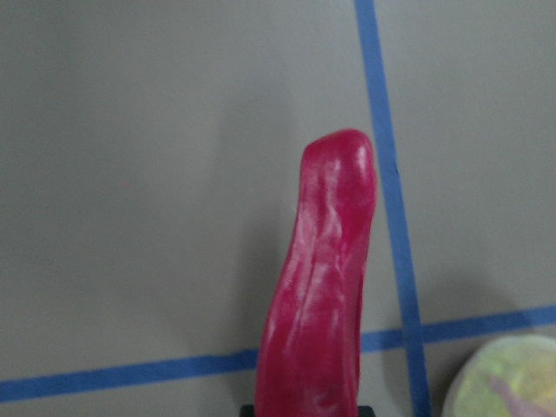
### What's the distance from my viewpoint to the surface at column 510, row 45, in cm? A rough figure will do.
21

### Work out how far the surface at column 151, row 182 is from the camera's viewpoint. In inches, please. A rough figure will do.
8

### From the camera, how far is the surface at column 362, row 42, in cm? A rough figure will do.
20

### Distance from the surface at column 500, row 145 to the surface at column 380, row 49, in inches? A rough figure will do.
3

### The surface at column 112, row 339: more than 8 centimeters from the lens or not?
Yes.

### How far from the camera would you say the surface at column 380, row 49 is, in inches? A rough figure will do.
8

